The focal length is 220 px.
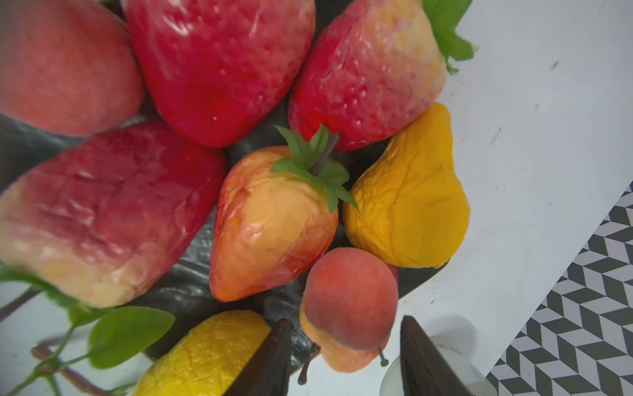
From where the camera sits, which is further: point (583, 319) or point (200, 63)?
point (583, 319)

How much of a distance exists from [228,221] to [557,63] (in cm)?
30.5

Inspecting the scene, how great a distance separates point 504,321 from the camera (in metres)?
0.268

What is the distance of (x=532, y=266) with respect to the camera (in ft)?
0.868

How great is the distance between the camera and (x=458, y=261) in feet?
0.715

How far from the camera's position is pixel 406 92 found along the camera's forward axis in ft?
0.281

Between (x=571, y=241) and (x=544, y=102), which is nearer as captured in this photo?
(x=544, y=102)

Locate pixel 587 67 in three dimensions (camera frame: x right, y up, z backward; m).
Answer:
(0.258, 0.125, -0.218)

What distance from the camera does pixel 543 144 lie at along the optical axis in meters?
0.223

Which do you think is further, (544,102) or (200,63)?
(544,102)

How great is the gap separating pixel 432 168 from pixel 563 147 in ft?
0.811

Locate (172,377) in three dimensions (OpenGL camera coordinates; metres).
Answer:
(-0.071, -0.076, -0.102)

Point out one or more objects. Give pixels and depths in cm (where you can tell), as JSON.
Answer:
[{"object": "small peach-coloured fruit", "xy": [349, 294]}, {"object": "strawberries", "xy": [219, 68], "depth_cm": 7.2}]

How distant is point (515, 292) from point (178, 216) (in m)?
0.346

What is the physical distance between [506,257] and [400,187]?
0.730 ft

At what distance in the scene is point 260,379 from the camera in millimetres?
61

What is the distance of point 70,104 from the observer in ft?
0.217

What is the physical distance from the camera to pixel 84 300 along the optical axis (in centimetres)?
7.6
